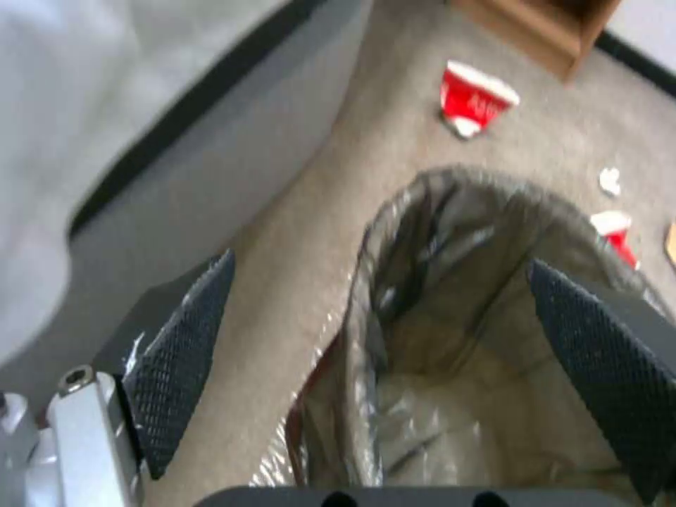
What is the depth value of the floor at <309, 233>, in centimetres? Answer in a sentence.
Along the camera's viewing axis, the floor at <309, 233> is 49.8 centimetres out.

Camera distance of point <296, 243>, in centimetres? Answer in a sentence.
The estimated depth of point <296, 243> from the camera is 48.3 centimetres.

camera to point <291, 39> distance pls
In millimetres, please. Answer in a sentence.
In camera coordinates, point <291, 39> has a depth of 378 millimetres.

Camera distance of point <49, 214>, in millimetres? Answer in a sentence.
In this image, the depth of point <49, 214> is roughly 132 millimetres.

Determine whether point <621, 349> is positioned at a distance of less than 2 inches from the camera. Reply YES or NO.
NO

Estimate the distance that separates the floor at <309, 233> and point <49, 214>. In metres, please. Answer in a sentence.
The actual distance between the floor at <309, 233> and point <49, 214> is close to 0.373 metres.

